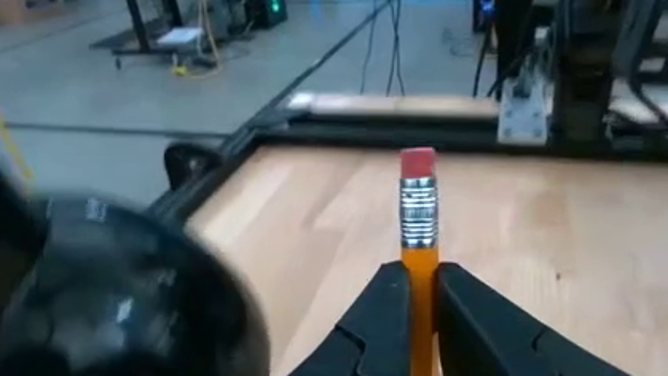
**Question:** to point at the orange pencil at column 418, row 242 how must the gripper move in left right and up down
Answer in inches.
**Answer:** Left by 0.0 inches and up by 0.4 inches.

